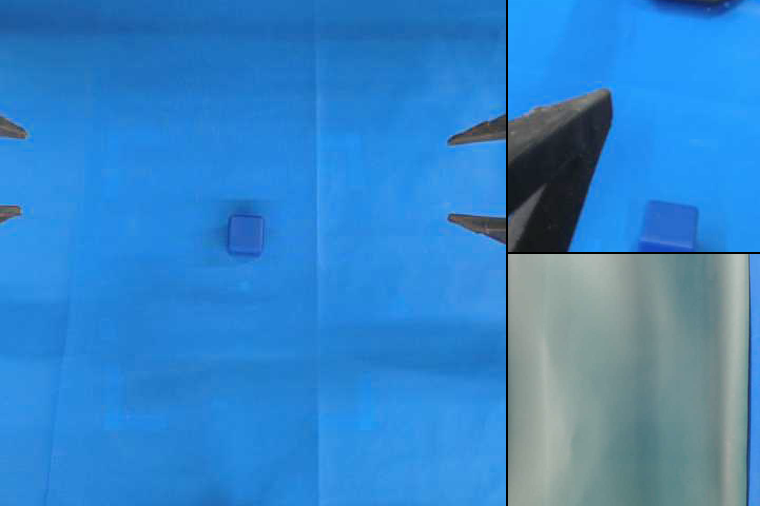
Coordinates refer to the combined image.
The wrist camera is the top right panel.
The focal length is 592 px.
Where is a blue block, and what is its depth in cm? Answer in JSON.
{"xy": [668, 235], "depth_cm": 42.7}
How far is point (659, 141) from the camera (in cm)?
55.8
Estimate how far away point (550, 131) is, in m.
0.113
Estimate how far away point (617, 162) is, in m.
0.526
